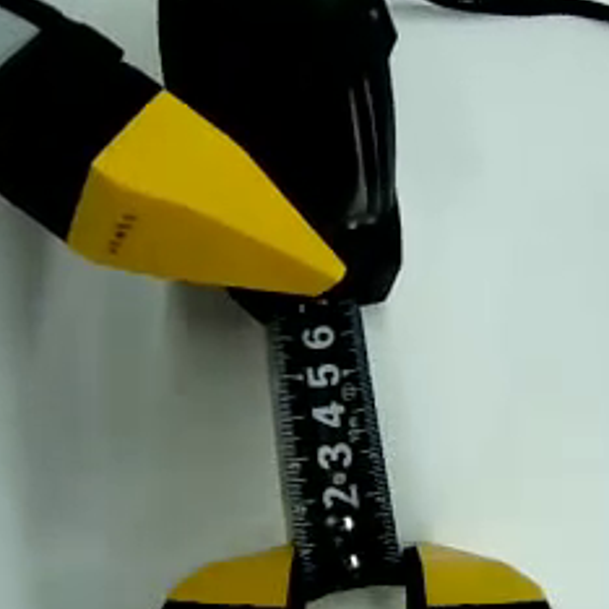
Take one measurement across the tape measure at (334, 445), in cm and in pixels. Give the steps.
True span ≈ 2.3 cm
Edge pixels: (278, 455), (378, 438)
Apparent span = √((378 - 278)² + (455 - 438)²) = 101 px
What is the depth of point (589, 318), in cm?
14.6
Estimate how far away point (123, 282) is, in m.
0.16
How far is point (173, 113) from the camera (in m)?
0.08
